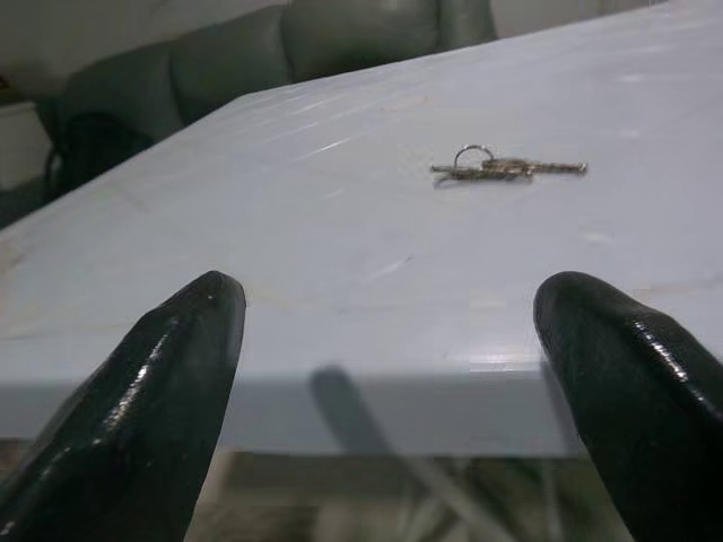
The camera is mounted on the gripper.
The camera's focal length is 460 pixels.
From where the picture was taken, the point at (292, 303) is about 0.200 m away.
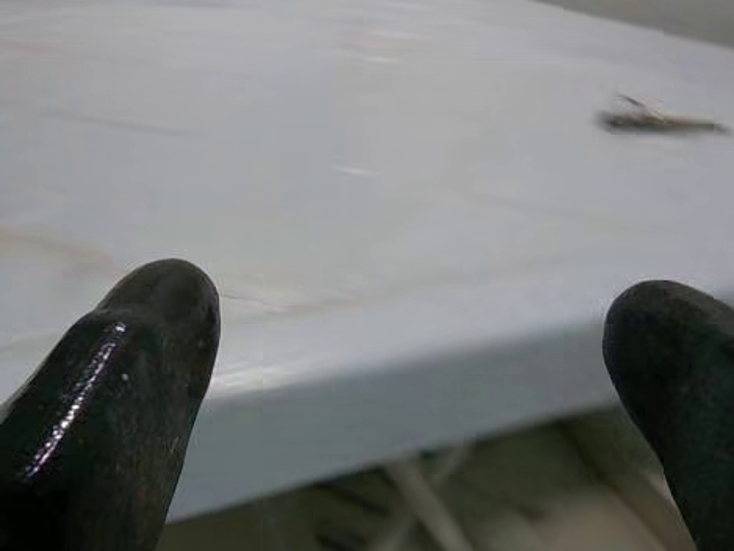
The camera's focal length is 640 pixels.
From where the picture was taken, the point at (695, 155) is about 0.362 m away.
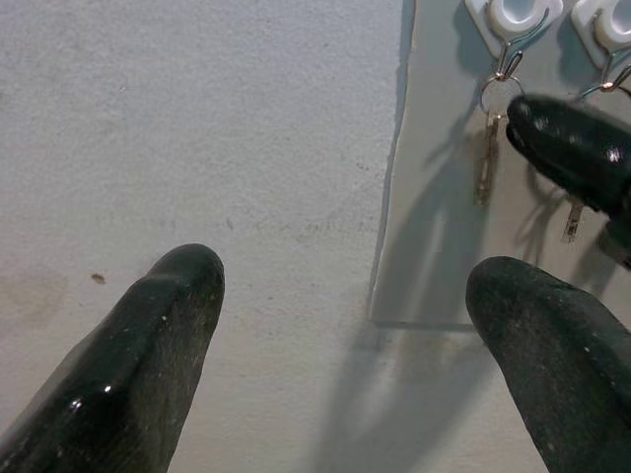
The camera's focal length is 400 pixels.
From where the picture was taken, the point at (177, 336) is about 0.071 m away.
